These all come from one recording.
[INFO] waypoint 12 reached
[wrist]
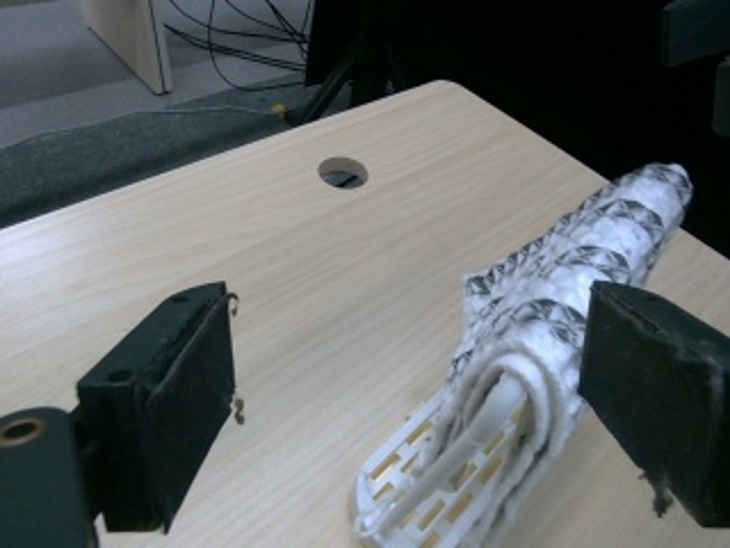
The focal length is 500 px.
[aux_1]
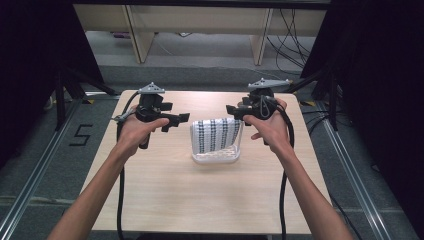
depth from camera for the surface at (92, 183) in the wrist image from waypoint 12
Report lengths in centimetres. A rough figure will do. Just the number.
129
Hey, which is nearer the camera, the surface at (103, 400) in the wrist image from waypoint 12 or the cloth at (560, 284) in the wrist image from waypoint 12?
surface at (103, 400) in the wrist image from waypoint 12
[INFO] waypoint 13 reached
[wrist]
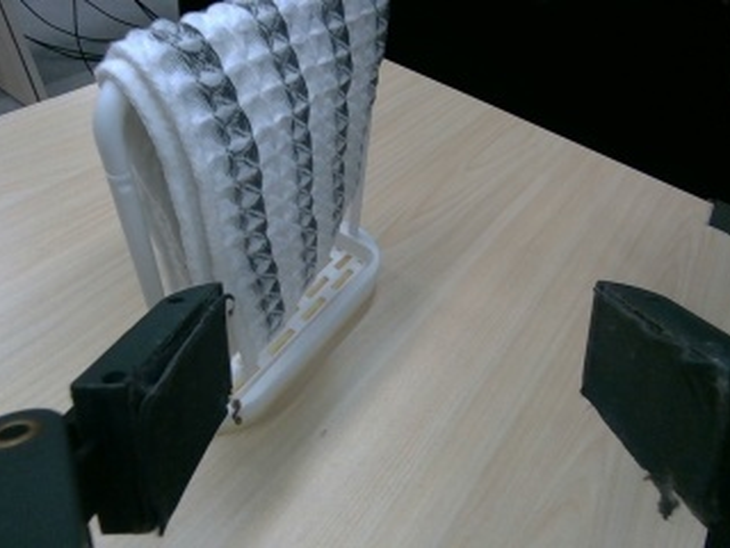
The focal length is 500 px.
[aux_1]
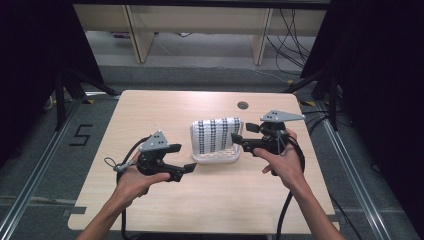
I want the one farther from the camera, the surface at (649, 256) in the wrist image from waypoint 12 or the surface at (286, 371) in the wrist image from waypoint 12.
surface at (286, 371) in the wrist image from waypoint 12
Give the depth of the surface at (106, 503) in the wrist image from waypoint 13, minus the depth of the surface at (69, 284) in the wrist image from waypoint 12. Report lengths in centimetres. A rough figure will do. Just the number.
-29
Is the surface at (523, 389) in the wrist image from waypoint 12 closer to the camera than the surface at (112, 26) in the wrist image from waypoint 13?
yes
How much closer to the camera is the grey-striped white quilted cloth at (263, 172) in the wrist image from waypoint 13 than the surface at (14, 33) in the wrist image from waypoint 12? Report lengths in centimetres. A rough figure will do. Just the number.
153
